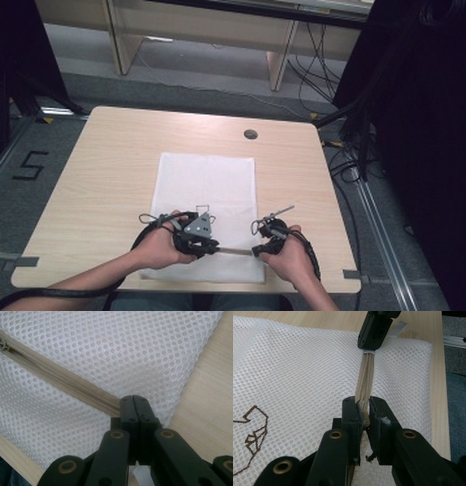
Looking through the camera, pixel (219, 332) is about 109 mm away.
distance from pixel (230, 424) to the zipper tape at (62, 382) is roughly 125 mm
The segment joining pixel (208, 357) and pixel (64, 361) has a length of 107 mm.
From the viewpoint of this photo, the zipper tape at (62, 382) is 126 mm away.
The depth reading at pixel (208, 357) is 110 mm.
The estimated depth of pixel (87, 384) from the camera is 108 mm.
